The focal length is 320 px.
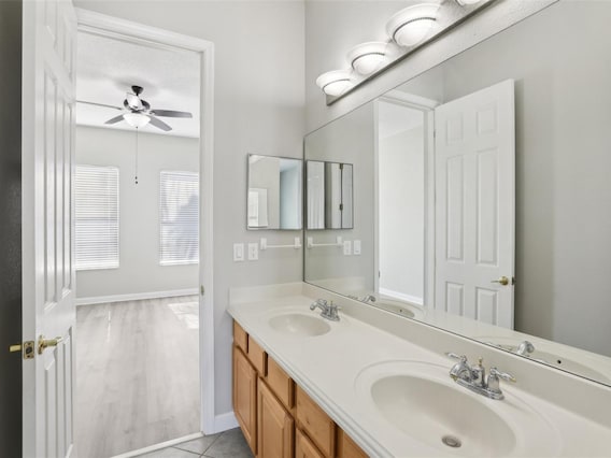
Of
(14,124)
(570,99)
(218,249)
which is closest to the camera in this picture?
(570,99)

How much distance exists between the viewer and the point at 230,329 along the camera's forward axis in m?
2.08

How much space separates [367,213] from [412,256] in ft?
1.32

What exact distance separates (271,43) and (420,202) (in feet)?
5.30

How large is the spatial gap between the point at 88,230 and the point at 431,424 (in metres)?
5.69

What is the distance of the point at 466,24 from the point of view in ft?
3.99

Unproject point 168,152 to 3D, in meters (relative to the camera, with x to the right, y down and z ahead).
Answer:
(-2.41, -1.35, 5.66)

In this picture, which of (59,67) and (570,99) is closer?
(570,99)

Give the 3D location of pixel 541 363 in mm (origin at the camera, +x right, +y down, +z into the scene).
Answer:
(691, 395, 926)

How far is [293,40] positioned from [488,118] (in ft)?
5.63

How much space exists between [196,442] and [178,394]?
68 cm

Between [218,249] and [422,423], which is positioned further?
[218,249]

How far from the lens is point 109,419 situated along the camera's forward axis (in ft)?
7.11

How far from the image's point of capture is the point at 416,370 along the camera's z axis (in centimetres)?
112

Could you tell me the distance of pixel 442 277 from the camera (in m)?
1.30

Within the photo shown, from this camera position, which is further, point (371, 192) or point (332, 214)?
point (332, 214)

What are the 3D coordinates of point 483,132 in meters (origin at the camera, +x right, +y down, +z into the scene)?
(0.63, -0.34, 1.13)

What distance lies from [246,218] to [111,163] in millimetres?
4289

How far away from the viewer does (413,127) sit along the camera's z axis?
1432 mm

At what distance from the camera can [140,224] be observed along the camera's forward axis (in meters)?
5.49

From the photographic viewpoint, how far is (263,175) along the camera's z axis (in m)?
2.19

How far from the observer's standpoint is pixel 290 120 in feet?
7.54

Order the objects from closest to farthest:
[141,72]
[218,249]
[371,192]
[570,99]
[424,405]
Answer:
[570,99] → [424,405] → [371,192] → [218,249] → [141,72]
